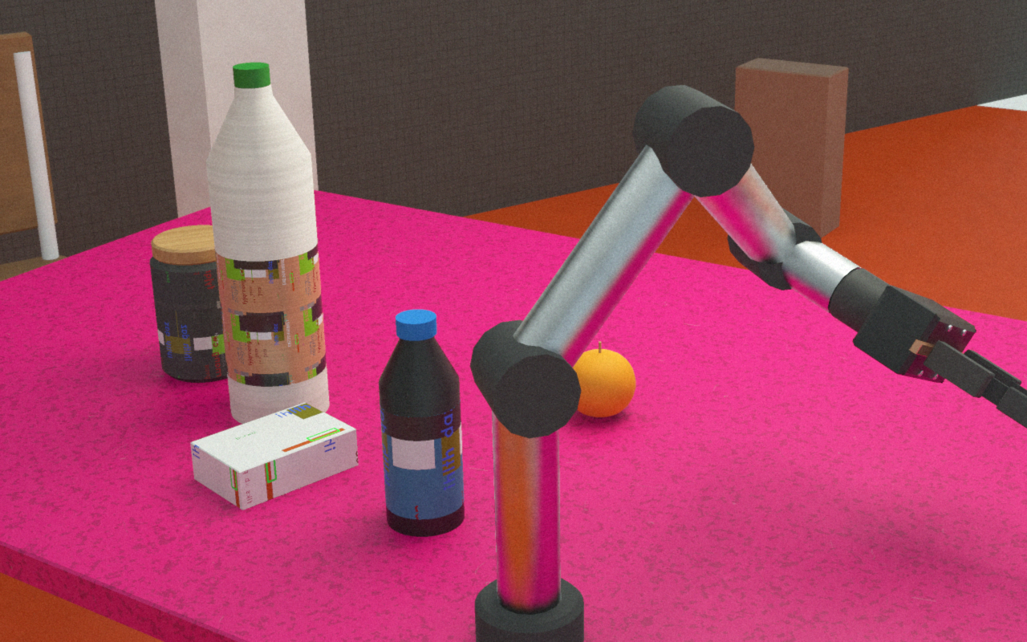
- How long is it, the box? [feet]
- about 0.4 feet
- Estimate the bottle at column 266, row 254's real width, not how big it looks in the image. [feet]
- about 0.3 feet
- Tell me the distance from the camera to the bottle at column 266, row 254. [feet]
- about 4.1 feet
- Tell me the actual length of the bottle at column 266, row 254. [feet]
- about 1.0 feet
